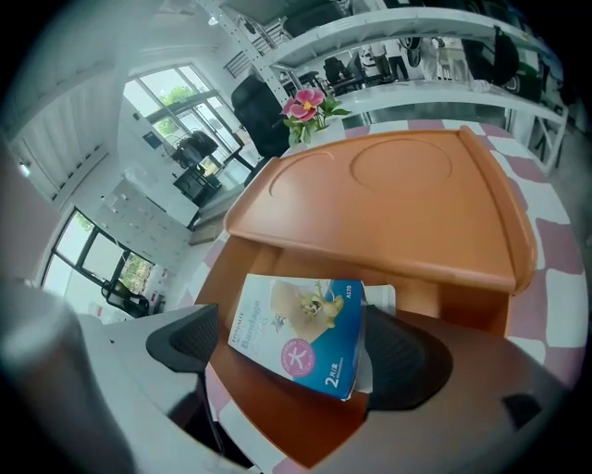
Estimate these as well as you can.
Prompt: camera to the lid at (397, 200) longer than camera to the small package at (302, 324)? Reply YES or NO.
Response: NO

Prompt: Camera-to-point (316, 293) range?
Response: about 11.6 centimetres

Prompt: In this picture, how far from the camera is point (224, 270)?
Response: about 17.0 centimetres

Prompt: Estimate the camera's range to point (266, 300).
Response: about 13.7 centimetres

Prompt: Guess how far point (227, 197) is from the lens.
Response: about 208.1 centimetres

Prompt: Could you estimate how far point (384, 181) is from the camera?
Response: about 8.7 centimetres

